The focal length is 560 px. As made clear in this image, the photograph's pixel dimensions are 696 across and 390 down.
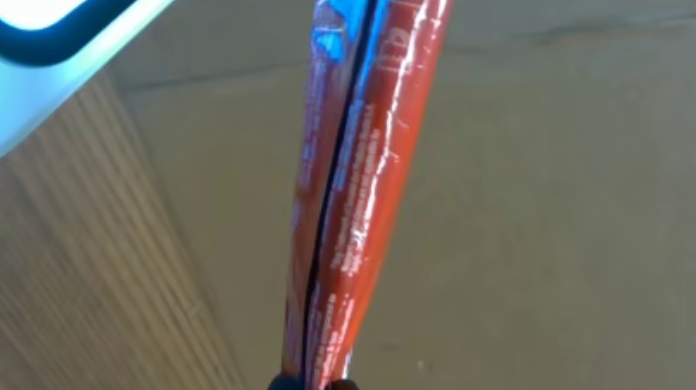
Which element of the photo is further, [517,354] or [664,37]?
[517,354]

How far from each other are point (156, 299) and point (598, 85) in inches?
7.88

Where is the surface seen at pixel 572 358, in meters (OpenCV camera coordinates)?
(0.123, 0.089, 0.310)

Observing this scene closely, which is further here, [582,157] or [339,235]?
[582,157]

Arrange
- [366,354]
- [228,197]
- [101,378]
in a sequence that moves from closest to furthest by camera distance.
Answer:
[101,378], [228,197], [366,354]

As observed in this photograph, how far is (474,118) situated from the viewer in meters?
0.238

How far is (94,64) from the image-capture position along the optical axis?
0.338ft

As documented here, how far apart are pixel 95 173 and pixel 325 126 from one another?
15.0 cm

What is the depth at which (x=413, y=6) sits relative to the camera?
0.075 metres

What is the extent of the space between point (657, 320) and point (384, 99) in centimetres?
27.0

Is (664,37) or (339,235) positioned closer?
(339,235)

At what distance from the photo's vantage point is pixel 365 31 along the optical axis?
7.6cm

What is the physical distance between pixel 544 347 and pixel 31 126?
0.931ft

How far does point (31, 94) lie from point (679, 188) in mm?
248

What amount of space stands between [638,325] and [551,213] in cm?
8.6

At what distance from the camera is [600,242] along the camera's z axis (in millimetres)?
265

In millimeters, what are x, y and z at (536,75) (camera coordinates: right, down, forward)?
(74, -47, 224)

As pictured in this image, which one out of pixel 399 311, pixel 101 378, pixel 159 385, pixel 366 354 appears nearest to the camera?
pixel 101 378

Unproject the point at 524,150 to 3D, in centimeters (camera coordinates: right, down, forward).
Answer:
(7.5, -1.9, 24.4)

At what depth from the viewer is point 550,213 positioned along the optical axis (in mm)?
260

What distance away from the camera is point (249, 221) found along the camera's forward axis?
0.284m

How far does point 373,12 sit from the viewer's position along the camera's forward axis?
0.247ft

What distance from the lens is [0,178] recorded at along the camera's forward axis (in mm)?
158
